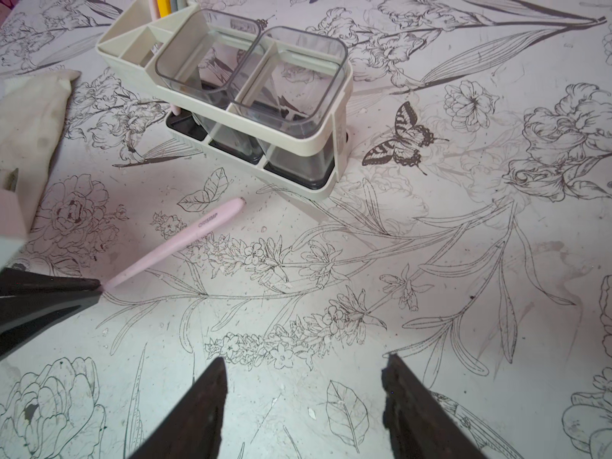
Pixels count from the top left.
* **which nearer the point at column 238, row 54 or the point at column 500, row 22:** The point at column 238, row 54
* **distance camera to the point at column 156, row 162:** 325 millimetres
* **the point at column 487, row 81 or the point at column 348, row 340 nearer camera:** The point at column 348, row 340
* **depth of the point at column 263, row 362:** 239 millimetres
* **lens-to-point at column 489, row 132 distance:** 272 millimetres
